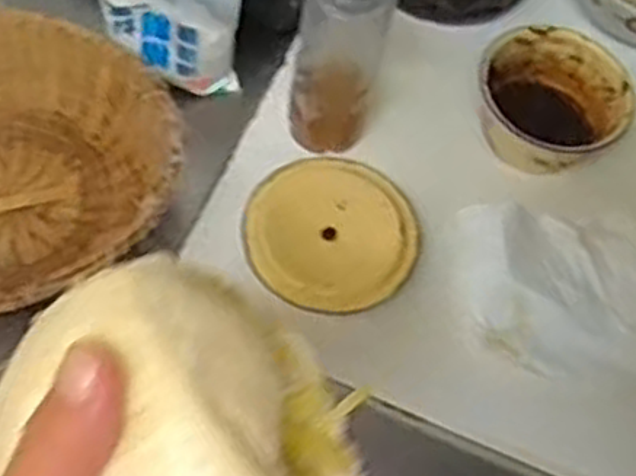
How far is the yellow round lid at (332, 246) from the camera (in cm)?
65.8
